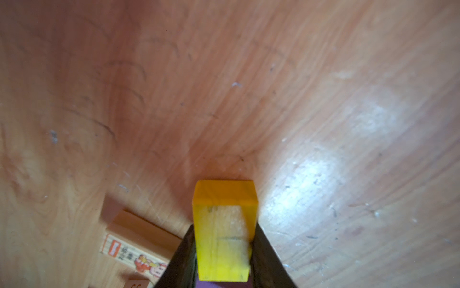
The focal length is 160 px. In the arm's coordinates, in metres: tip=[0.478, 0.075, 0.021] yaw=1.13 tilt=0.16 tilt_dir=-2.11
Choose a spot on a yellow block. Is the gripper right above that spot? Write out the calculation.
Yellow block: pixel (225, 231)
Spot straight below the gripper: (226, 232)
Offset right in the picture ≈ 0.002 m
Offset up in the picture ≈ 0.017 m
Picture right, in the arm's axes = (cos(yaw), sin(yaw)) = (cos(1.13), sin(1.13)) = (0.427, 0.904)
Picture up, in the arm's axes = (-sin(yaw), cos(yaw)) = (-0.904, 0.427)
Move = offset right · picture right + offset up · picture up = 0.002 · (0.427, 0.904) + 0.017 · (-0.904, 0.427) = (-0.015, 0.009) m
New position = tip + move = (0.478, 0.075) + (-0.015, 0.009) = (0.463, 0.084) m
Length of the move = √((-0.015)² + 0.009²) = 0.017 m
Lined up (within 0.02 m)? 0.017 < 0.02, so yes
